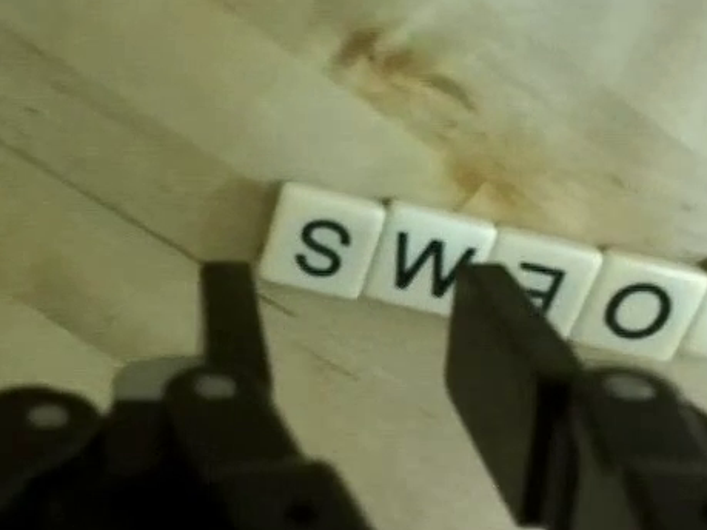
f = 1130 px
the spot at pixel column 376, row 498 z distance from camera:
23.5 cm
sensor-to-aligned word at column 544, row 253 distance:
20.3 cm
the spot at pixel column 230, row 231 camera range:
20.3 cm
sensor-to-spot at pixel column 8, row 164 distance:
19.4 cm
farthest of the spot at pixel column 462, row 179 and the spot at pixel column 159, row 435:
The spot at pixel column 462, row 179
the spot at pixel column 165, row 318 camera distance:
21.2 cm
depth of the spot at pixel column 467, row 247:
20.1 cm
